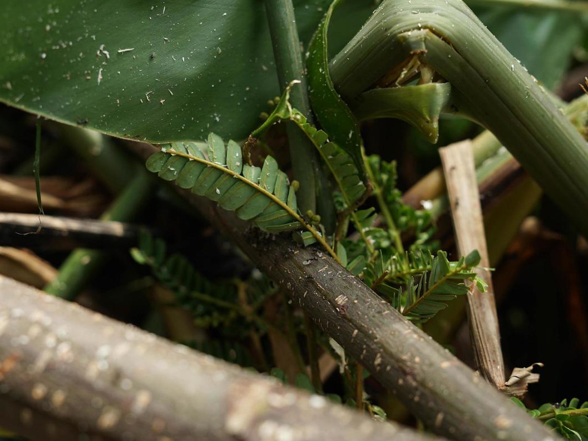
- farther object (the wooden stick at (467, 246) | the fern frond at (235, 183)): The wooden stick
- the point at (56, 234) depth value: 45.4 centimeters
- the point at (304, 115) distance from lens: 37.5 centimeters
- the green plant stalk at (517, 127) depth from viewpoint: 37.1 centimeters
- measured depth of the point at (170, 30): 39.7 centimeters
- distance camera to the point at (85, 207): 55.2 centimeters
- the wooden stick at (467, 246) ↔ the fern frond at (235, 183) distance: 12.9 centimeters
